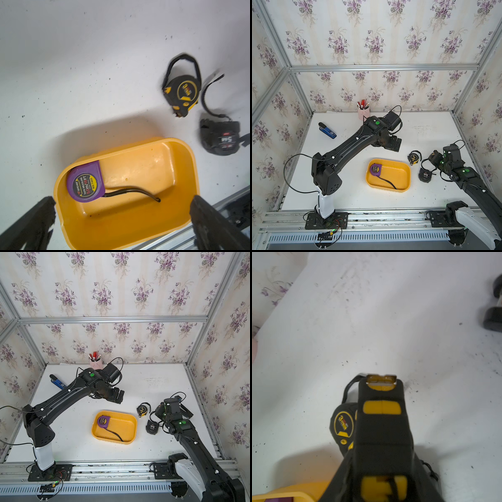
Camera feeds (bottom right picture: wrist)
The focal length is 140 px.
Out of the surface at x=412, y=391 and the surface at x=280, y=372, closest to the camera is the surface at x=412, y=391.
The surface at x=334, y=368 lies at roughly 28.2 cm from the camera.
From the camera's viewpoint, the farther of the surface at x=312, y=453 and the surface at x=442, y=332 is the surface at x=312, y=453.
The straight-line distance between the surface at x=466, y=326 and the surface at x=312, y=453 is 33.3 cm.
